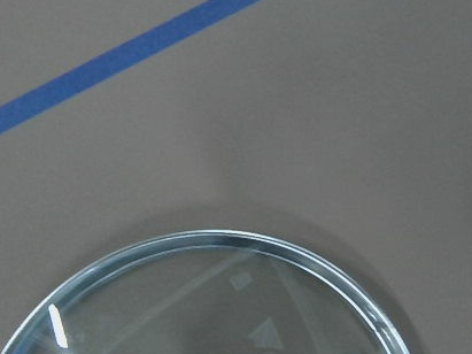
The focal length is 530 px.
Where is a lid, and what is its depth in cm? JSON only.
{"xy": [214, 336], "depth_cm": 21.7}
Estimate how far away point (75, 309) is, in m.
0.212
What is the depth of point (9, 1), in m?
0.221
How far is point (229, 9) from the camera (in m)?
0.230
